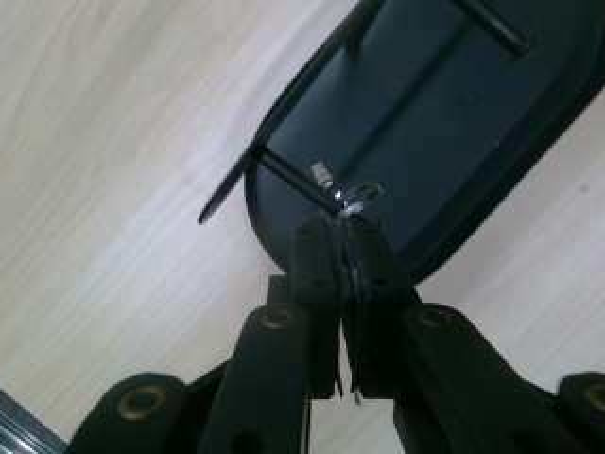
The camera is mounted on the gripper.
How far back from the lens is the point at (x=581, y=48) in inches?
11.1 inches.

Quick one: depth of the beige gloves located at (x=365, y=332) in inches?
Beige gloves not found.

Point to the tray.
(x=460, y=104)

